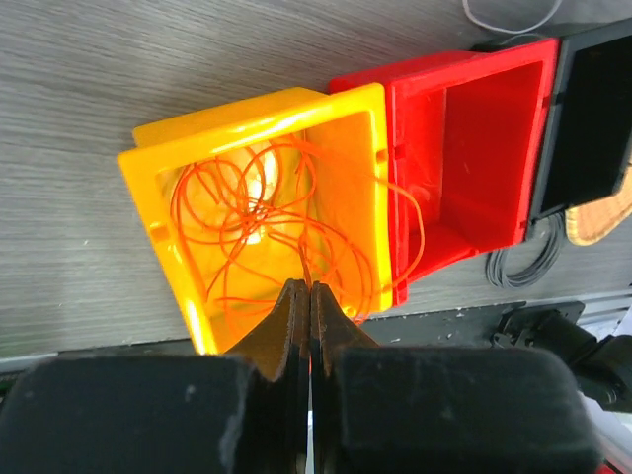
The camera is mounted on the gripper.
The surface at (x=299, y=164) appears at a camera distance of 10.2 inches.
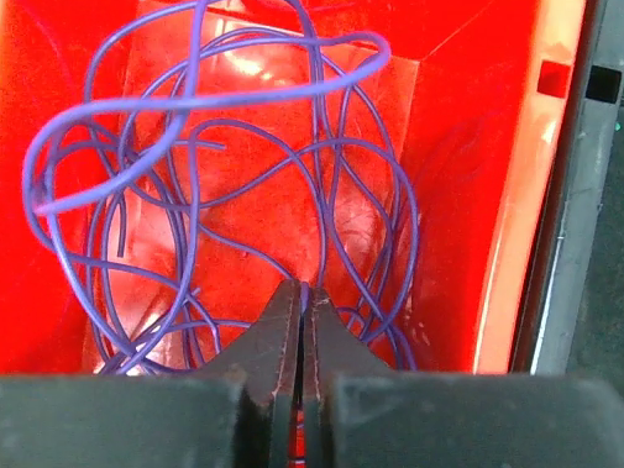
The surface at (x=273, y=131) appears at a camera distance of 6.6 inches.
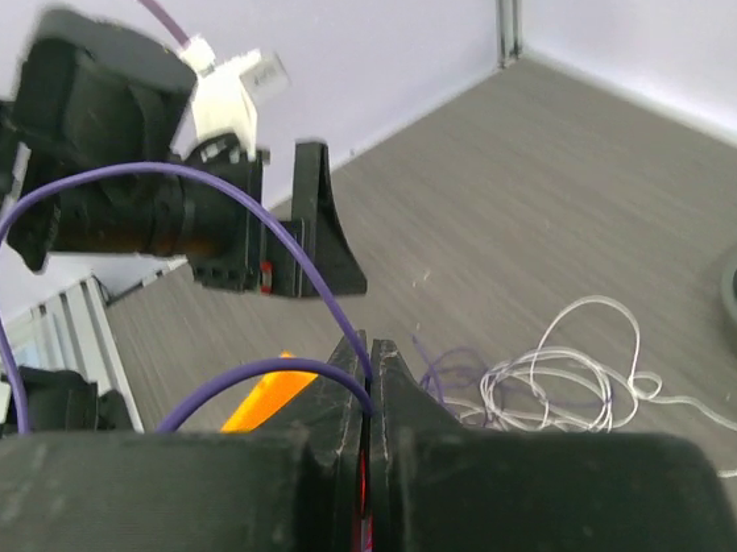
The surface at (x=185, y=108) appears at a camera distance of 10.1 inches.
